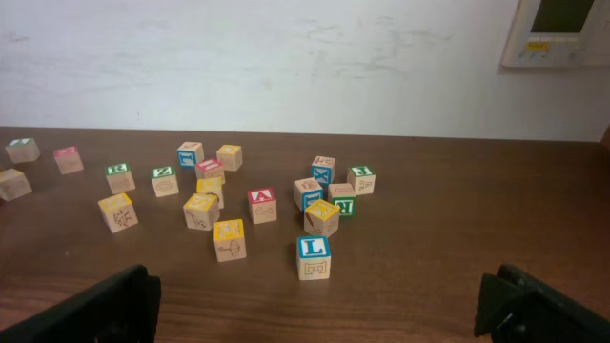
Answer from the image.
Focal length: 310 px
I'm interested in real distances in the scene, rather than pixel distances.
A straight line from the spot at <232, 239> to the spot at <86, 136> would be 19 inches long.
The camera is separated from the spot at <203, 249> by 13 inches.
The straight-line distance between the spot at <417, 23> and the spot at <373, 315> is 19 inches.
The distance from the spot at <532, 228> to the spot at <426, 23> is 14 inches.
